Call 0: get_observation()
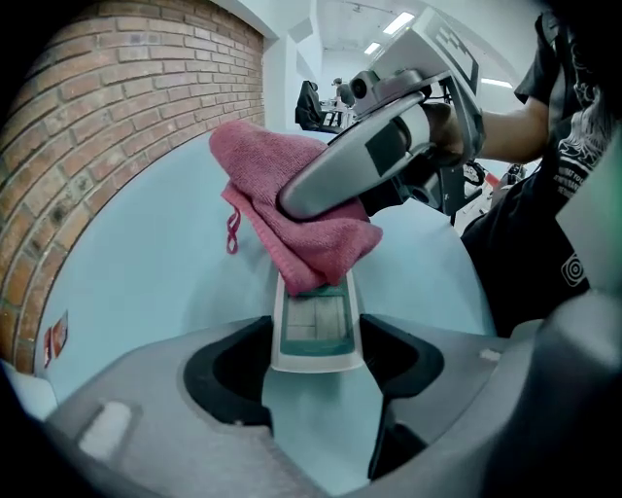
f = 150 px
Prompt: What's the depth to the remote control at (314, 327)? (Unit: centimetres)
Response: Approx. 6.4 centimeters

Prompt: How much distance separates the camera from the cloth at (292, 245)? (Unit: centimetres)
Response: Approx. 10.5 centimeters

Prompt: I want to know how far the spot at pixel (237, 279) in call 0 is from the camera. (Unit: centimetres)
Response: Approx. 11.4 centimeters

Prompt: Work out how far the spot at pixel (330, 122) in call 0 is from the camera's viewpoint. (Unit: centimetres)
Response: Approx. 186.3 centimeters

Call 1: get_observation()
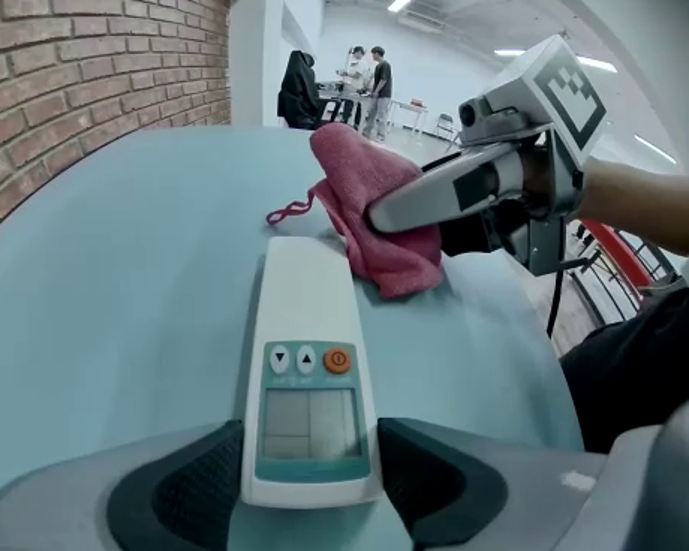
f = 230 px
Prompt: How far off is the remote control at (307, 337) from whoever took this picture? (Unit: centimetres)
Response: Approx. 11.1 centimeters

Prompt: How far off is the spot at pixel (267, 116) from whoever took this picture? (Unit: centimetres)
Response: Approx. 125.0 centimeters

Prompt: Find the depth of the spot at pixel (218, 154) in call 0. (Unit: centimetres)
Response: Approx. 9.0 centimeters

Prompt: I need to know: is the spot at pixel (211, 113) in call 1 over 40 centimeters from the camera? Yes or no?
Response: Yes

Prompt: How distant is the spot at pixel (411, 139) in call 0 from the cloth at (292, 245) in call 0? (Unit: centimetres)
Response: Approx. 11.9 centimeters

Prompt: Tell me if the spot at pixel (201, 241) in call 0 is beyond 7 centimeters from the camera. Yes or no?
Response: Yes

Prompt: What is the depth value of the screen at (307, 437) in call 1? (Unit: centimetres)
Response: Approx. 7.4 centimeters

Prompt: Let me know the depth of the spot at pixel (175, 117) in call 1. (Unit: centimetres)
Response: Approx. 62.2 centimeters

